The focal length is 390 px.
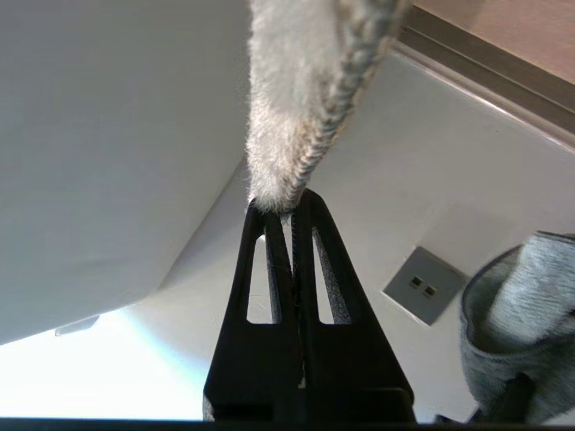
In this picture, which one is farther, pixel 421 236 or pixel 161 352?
pixel 161 352

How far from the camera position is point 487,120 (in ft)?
1.926

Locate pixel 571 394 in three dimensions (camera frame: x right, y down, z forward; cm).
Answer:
(22.2, 14.1, 32.2)

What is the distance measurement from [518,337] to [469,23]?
0.464 meters

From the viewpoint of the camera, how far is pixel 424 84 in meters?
0.606

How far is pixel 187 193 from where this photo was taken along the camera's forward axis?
1.979 ft

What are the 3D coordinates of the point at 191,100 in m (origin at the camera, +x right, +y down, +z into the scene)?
(-0.119, -0.141, 0.467)

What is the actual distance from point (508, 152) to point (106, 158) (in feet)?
1.780

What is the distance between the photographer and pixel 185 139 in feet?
1.667

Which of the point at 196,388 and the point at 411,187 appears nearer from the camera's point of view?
the point at 411,187

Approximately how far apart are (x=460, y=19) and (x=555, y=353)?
475 mm

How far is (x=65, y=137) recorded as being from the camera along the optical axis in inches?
13.68

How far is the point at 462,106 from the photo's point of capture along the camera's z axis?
594 mm

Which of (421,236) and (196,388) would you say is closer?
(421,236)

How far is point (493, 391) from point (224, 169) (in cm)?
47.6

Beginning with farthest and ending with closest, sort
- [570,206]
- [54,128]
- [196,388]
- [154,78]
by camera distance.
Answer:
[196,388] → [570,206] → [154,78] → [54,128]

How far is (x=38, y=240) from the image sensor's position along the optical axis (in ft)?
1.320

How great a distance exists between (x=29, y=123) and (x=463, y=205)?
0.560 metres

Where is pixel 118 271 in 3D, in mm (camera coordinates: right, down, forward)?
(-268, 89, 591)

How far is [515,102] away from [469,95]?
0.060 meters

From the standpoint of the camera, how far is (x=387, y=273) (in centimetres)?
62.2

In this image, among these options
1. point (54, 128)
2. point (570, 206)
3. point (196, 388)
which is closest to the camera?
point (54, 128)

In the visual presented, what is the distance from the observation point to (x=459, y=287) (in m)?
0.594
